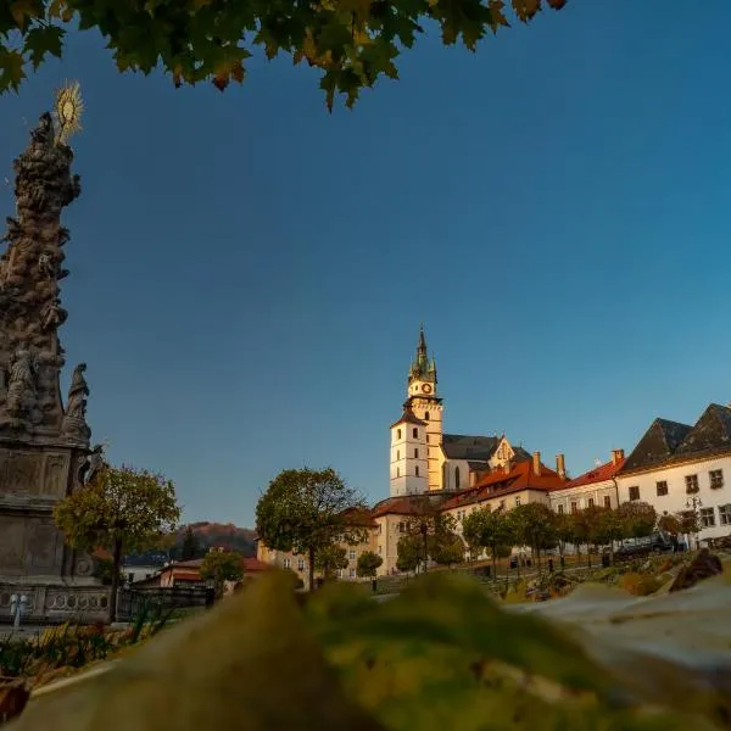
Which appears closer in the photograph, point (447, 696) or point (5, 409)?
point (447, 696)

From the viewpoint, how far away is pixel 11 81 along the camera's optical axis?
5.60 metres

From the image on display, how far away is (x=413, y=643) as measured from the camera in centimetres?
40

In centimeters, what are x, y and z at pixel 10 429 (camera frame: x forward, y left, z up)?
(2212, 1137, -205)

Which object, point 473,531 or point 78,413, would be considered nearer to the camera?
point 78,413

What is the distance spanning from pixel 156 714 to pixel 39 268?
89.4ft

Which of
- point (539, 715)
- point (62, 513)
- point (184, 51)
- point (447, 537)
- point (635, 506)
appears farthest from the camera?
point (447, 537)

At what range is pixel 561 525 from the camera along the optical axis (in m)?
57.5

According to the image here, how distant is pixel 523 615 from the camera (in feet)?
1.28

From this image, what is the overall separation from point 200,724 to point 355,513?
142 ft

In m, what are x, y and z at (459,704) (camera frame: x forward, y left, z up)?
(0.38, -0.05, -0.18)

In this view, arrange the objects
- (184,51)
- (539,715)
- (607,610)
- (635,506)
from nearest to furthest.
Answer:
(539,715)
(607,610)
(184,51)
(635,506)

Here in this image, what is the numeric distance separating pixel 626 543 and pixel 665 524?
672cm

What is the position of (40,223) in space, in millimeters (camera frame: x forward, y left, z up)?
(25609, 12027, 5257)

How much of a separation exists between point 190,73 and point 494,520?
5401cm

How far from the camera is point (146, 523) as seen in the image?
2341 cm

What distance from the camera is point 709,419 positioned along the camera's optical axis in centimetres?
5638

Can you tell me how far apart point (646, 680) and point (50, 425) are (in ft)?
83.7

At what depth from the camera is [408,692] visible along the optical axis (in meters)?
0.38

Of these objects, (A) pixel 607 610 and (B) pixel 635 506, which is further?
(B) pixel 635 506

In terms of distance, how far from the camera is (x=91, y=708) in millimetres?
344

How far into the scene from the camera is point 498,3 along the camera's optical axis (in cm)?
548

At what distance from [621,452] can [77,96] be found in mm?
63099
